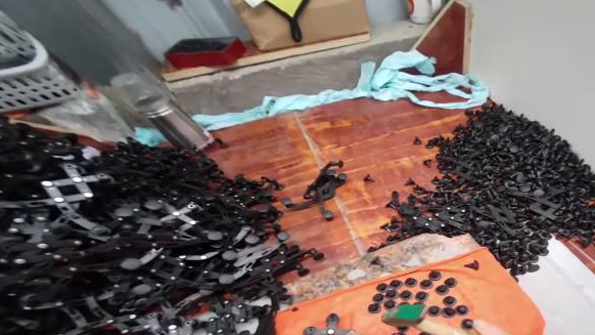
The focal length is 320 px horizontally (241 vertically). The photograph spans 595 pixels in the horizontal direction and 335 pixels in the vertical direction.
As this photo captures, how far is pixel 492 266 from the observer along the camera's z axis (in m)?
0.318

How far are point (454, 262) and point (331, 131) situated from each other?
0.444m

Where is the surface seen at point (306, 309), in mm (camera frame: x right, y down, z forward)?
(2, 224, 372)

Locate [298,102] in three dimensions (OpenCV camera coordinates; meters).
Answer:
(0.013, -0.177, 0.796)

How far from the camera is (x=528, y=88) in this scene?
0.511 metres

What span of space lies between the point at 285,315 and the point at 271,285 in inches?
2.06

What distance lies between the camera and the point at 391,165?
567 mm

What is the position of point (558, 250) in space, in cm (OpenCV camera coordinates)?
(32.7, 13.1, 31.9)

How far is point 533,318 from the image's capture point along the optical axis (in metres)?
0.249

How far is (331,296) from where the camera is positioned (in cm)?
37.4

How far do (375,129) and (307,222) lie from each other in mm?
294

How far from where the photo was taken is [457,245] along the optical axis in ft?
1.195

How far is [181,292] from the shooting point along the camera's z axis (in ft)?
1.532

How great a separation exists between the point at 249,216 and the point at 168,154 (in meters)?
0.287

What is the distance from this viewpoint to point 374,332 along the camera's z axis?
310mm

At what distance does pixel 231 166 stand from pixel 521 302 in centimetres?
60.5

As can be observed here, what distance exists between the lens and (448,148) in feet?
1.778

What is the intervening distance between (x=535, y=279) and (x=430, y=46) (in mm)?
646
